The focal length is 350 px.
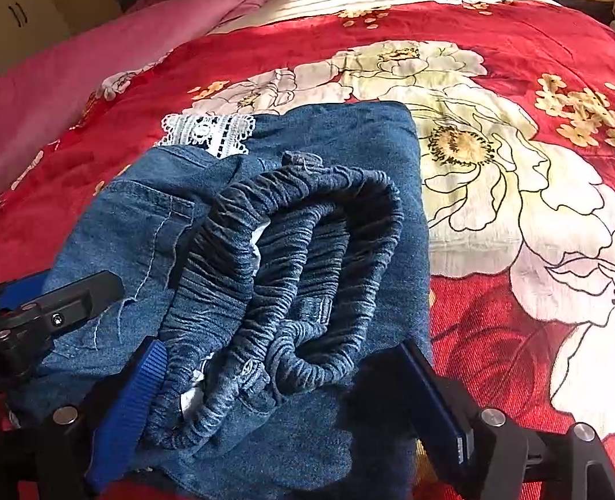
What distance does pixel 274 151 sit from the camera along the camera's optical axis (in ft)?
0.626

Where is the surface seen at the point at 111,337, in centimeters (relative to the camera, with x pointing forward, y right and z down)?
(12.2, -7.8, 3.5)

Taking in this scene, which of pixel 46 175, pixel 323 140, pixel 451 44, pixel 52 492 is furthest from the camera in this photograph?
pixel 46 175

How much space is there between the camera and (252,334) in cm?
11.4

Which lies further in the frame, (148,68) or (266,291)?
(148,68)

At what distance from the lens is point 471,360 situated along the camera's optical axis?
11.3 centimetres

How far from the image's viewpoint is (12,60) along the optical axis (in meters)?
1.532

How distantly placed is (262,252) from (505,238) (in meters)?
0.106

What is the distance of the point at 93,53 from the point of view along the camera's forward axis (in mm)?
532

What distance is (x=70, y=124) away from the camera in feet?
1.717

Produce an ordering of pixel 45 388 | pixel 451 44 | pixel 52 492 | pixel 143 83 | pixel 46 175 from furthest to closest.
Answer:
1. pixel 143 83
2. pixel 46 175
3. pixel 451 44
4. pixel 45 388
5. pixel 52 492

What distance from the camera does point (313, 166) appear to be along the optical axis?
13.4 cm

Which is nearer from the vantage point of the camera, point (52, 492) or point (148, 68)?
point (52, 492)

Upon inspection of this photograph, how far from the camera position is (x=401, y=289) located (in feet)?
0.401

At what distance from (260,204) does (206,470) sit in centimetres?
9.7

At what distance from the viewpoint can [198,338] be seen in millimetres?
115

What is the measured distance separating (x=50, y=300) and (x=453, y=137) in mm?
231

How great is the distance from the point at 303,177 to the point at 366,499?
11.0 cm

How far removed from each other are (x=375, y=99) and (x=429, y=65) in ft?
0.253

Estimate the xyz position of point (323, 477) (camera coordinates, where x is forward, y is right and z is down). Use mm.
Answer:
(87, 6, 66)

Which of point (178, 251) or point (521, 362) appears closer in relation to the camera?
point (521, 362)

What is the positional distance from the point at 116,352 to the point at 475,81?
0.982ft

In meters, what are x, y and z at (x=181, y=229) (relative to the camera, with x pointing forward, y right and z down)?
(0.149, -0.055, -0.009)
